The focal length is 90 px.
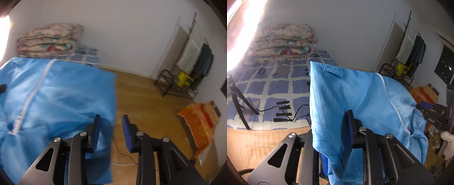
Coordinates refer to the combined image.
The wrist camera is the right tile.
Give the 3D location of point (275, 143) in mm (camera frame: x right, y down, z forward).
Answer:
(-196, 160, 172)

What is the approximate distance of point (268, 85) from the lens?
0.35 meters

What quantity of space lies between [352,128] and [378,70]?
2.10 m

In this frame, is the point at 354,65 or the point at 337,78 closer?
the point at 337,78

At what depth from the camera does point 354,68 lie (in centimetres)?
159.3

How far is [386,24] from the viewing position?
1.16 meters

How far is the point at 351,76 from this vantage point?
169 mm

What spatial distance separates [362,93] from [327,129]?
0.11 m

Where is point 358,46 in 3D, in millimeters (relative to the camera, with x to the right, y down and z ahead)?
(289, -731, 1311)

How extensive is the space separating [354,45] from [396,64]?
102.7 centimetres

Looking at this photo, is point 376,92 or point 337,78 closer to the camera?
point 337,78

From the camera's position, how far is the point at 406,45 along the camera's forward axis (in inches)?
46.41

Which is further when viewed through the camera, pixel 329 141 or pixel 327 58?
pixel 327 58

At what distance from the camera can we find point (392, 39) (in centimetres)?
144.4

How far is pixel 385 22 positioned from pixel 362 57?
2.973 feet

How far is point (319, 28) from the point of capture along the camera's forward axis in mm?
885

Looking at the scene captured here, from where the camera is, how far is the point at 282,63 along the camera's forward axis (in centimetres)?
54.8
